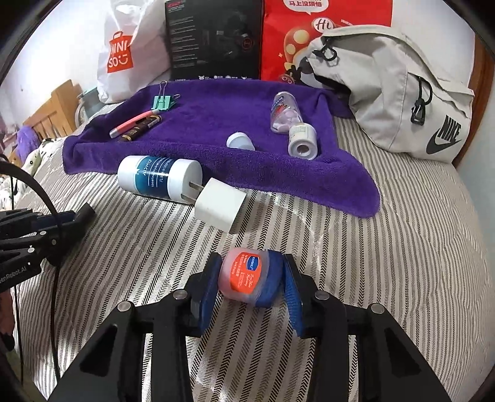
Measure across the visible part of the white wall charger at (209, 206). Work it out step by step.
Real size ~ 3.0 cm
Edges: (203, 221), (221, 181)
Apparent size = sqrt((221 - 203)**2 + (221 - 181)**2) = 44 px
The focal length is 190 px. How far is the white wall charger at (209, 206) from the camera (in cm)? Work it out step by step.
Distance = focal length * real size / apparent size = 190 * 3.0 / 44 = 13.0 cm
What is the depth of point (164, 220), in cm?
14.4
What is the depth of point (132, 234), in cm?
13.5
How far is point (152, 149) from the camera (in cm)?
14.8
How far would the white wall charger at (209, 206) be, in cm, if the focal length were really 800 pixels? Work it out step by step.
Distance = focal length * real size / apparent size = 800 * 3.0 / 44 = 54.5 cm
